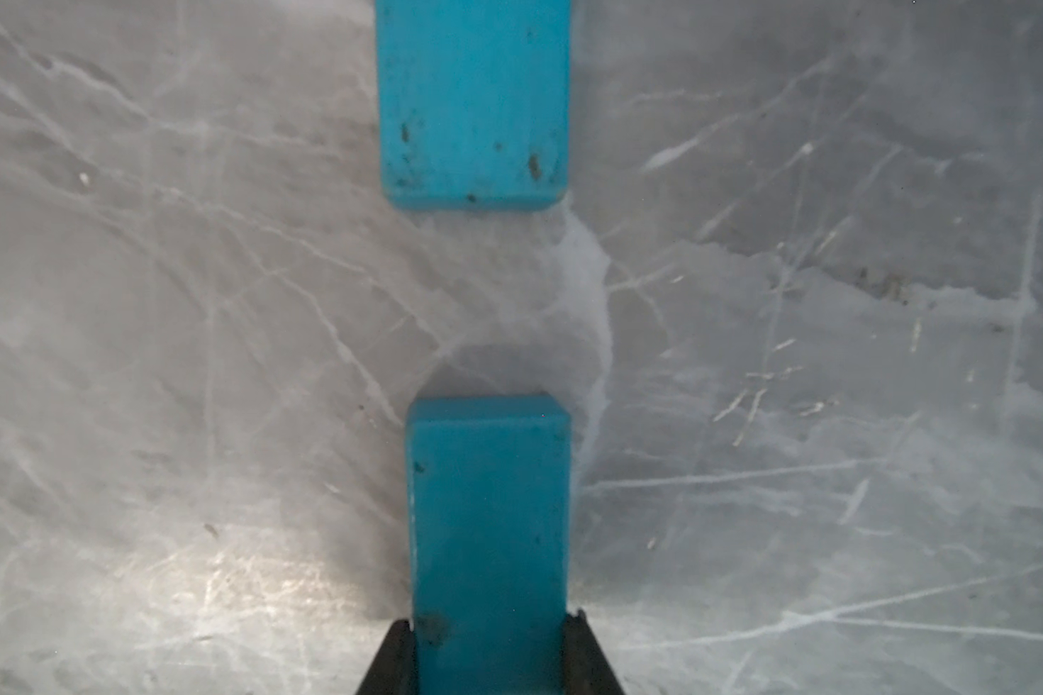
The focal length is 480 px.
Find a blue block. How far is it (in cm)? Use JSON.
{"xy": [472, 19], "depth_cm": 7.1}
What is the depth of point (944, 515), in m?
0.12
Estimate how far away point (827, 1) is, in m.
0.09
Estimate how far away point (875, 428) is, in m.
0.11
